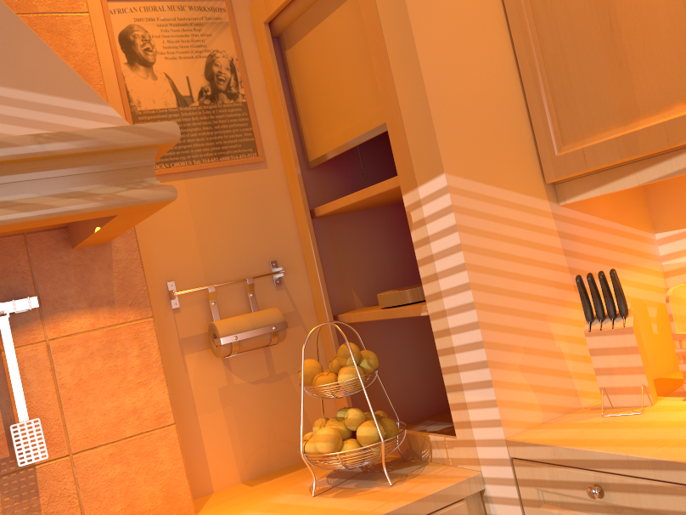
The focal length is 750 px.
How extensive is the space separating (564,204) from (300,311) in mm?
805

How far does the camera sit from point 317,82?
6.74 ft

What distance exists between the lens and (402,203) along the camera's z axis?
236 centimetres

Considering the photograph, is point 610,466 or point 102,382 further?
point 102,382

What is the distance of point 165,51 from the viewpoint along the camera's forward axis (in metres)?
2.03

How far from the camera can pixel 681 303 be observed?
1613 mm

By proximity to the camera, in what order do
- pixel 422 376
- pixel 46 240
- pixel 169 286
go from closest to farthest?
pixel 46 240 < pixel 169 286 < pixel 422 376

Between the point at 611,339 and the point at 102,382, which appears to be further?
the point at 102,382

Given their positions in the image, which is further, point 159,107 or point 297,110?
point 297,110

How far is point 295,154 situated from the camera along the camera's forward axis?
6.94 ft

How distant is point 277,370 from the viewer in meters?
2.08

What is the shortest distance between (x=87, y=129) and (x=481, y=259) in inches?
32.3

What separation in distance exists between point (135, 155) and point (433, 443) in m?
0.97

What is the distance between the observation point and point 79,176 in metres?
1.23

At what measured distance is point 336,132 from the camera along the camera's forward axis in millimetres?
2015

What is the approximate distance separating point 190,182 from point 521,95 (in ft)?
2.92

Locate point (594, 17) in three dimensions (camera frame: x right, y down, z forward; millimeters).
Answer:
(504, -481, 1508)

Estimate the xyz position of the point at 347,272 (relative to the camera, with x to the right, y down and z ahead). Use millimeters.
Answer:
(14, 44, 2227)

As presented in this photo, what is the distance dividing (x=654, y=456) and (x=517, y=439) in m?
0.32

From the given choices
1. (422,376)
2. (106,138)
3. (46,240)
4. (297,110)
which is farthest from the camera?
(422,376)

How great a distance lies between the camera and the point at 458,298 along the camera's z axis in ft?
5.23

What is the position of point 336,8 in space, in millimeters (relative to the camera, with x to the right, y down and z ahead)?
(-16, -633, 1910)

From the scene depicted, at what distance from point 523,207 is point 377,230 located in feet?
2.31
